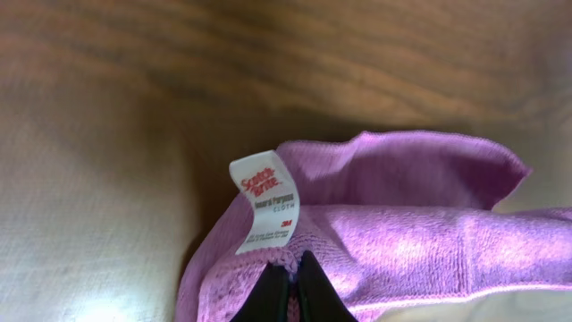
<question>When you look at this photo, can you tell me which of the two, point (x=500, y=71) or point (x=542, y=261), is positioned farther away from the camera that took it?</question>
<answer>point (x=500, y=71)</answer>
<question>When you look at this photo, can you tell me which of the two, point (x=510, y=29) or point (x=550, y=136), is positioned farther away from the camera that took it?</question>
<answer>point (x=550, y=136)</answer>
<question>When you look at this photo, can you tell me which of the two, point (x=553, y=263) or point (x=209, y=112), is positioned farther away from the camera that took it?</question>
<answer>point (x=553, y=263)</answer>
<question>Say whether point (x=520, y=46) is located less than 10 cm from the camera that shot this. Yes or no?</question>
<answer>No.</answer>
<question>If I drew a straight line from point (x=209, y=112) to point (x=553, y=263), how long would it be in cm?</question>
<answer>24.5</answer>
<question>How far is point (x=550, y=136) located from point (x=520, y=46) in cm?</question>
<answer>12.6</answer>
